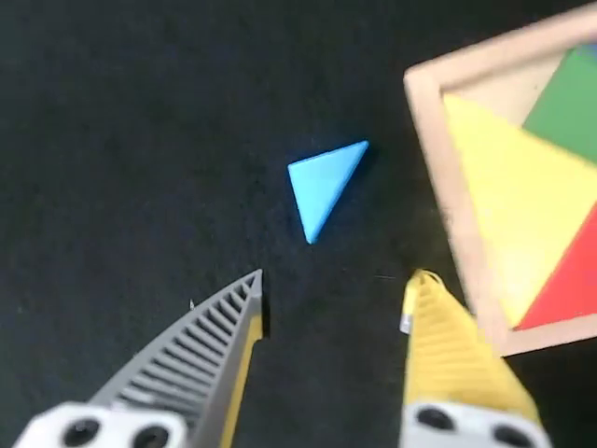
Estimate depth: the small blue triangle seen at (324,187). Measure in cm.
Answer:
16.7 centimeters
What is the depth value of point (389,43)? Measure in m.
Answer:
0.163 meters
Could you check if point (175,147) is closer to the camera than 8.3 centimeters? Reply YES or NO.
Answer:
NO
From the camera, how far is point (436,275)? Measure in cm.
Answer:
17.2 centimeters
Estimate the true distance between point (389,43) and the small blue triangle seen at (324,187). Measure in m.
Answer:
0.060 meters
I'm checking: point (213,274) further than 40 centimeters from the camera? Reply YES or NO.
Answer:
NO
